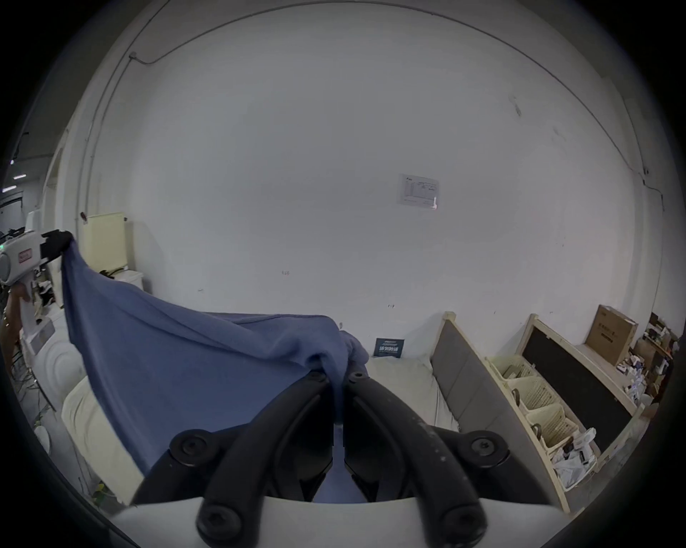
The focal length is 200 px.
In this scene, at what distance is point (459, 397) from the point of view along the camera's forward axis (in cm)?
67.4

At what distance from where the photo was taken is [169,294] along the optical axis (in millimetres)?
1191

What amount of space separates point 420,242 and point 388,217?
0.21 m

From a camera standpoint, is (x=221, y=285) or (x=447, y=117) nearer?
(x=447, y=117)

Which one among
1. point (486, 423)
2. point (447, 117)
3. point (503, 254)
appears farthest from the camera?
point (503, 254)

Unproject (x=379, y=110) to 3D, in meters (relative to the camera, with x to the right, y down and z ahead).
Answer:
(0.194, -0.870, 0.836)

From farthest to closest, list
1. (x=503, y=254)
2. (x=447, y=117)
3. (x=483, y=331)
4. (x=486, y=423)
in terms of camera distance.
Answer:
(x=483, y=331) > (x=503, y=254) > (x=447, y=117) > (x=486, y=423)

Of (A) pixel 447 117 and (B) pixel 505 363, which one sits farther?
(B) pixel 505 363

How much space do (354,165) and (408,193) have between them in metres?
0.31

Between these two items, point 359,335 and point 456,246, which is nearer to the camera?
point 456,246

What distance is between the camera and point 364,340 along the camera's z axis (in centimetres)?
117.2

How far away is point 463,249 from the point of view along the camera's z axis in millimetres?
1005

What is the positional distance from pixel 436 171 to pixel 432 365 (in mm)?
1070

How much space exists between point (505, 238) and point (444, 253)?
447 mm

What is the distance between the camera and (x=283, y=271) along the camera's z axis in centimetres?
109.3

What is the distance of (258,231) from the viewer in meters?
1.04

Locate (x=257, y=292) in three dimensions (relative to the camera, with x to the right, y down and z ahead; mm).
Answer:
(-511, 103, 1132)

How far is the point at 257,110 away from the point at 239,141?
0.708 ft

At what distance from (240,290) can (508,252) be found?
168.2cm

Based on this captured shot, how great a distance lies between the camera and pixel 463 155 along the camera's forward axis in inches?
34.21

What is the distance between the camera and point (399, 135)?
34.24 inches

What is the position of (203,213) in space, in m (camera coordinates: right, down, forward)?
(-0.868, -0.377, 1.028)

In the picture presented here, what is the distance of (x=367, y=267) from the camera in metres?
1.06
